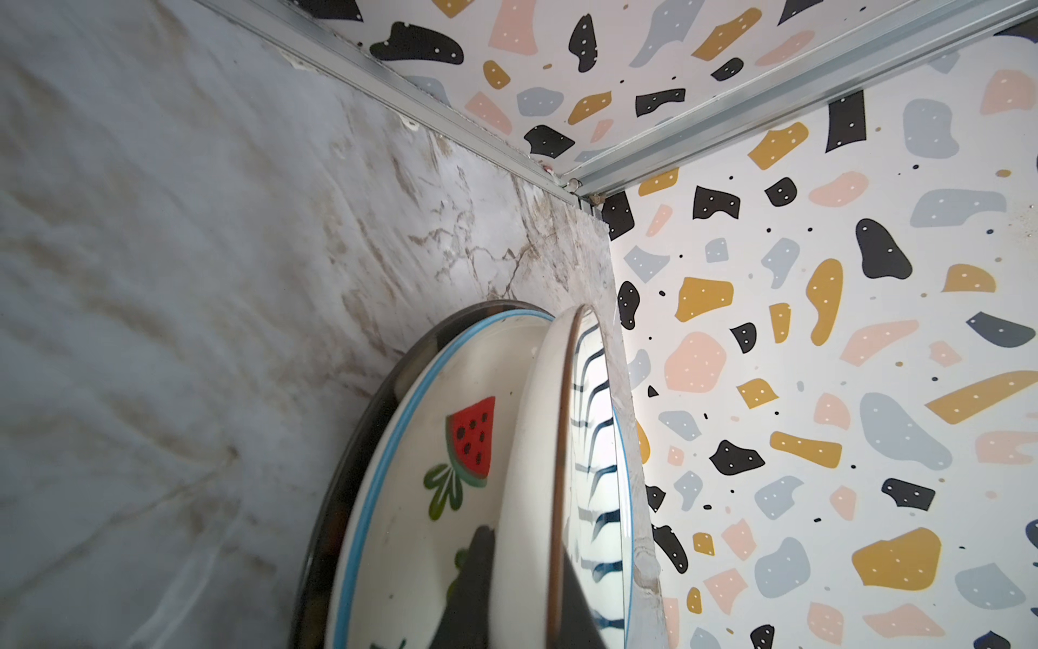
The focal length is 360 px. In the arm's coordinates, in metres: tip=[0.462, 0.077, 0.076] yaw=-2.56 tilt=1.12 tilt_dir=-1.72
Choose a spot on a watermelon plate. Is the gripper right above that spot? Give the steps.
Watermelon plate: at (449, 477)
Going straight down, the gripper lands at: (361, 524)
Gap right in the image ≈ 0.017 m
Gap up in the image ≈ 0.014 m
Image right, in the arm's axes = (cos(yaw), sin(yaw)) = (cos(-2.56), sin(-2.56)) = (-0.836, -0.549)
Image up, in the arm's axes = (-sin(yaw), cos(yaw)) = (0.549, -0.836)
Move = gap right × image right + gap up × image up = 0.017 × (-0.836, -0.549) + 0.014 × (0.549, -0.836) = (-0.007, -0.021) m
Target = tip + move = (0.462, 0.077) + (-0.007, -0.021) = (0.455, 0.056) m
Distance to move = √((-0.007)² + (-0.021)²) = 0.022 m
Lined up (within 0.02 m)? 0.022 ≥ 0.02, so no
